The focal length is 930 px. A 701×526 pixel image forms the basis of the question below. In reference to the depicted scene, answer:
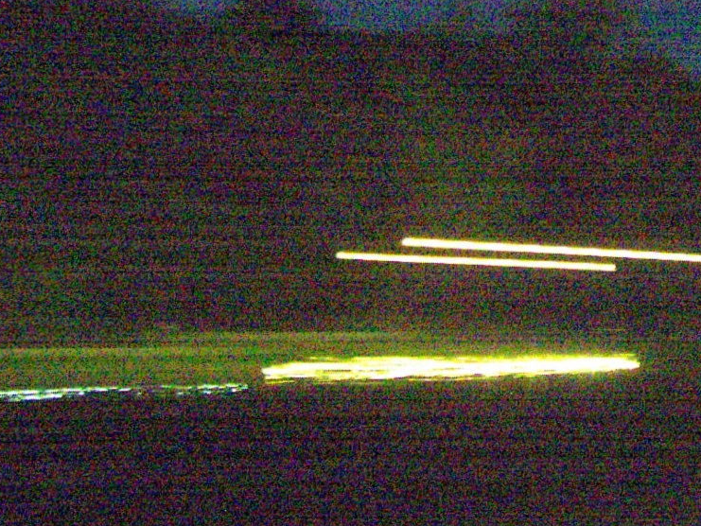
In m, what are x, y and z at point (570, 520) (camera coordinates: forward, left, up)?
(3.28, -0.80, -0.90)

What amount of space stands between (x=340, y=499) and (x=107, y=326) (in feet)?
74.8

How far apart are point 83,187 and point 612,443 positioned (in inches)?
1173

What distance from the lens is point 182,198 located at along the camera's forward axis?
25.9m

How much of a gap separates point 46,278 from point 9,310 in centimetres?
120

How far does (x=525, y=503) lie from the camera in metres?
3.25

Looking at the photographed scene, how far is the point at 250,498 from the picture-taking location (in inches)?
122

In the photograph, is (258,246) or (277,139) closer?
(258,246)

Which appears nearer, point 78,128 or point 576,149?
point 78,128

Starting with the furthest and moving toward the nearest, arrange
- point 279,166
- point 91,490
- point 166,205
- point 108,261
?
1. point 166,205
2. point 279,166
3. point 108,261
4. point 91,490

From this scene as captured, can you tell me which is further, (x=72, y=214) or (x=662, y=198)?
(x=662, y=198)

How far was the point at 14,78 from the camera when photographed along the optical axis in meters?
42.0

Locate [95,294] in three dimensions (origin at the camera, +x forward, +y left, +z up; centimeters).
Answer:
(2691, 691, -88)

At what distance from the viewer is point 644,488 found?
11.3ft

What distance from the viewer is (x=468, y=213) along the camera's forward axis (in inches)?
1218

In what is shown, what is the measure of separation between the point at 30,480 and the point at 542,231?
101 ft

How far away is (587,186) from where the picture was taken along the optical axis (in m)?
37.4

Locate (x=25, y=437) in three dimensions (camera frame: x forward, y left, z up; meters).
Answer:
(2.93, 0.96, -0.51)

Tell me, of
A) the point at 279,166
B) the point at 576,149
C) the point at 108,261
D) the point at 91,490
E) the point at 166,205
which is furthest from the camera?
the point at 576,149

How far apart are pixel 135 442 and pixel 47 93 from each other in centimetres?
3574

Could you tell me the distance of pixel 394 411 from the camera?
11.4 feet

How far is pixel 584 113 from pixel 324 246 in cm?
1723

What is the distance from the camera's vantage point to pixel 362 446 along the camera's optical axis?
328 centimetres
